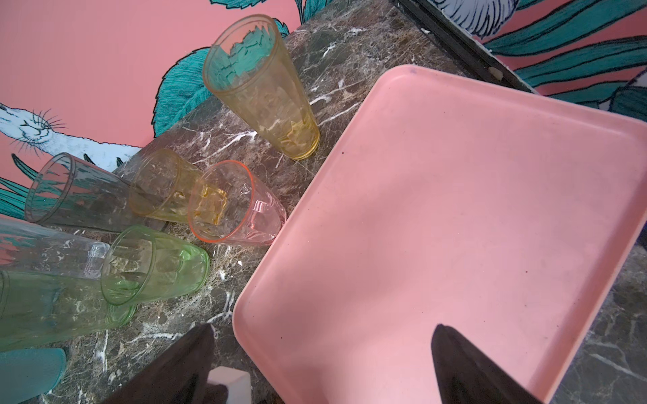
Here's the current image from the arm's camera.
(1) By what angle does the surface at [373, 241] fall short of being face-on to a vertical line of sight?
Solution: roughly 1 degree
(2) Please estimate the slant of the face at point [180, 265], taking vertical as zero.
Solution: roughly 8 degrees
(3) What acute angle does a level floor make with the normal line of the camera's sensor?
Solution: roughly 63 degrees
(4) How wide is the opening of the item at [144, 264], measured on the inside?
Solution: roughly 0.078 m
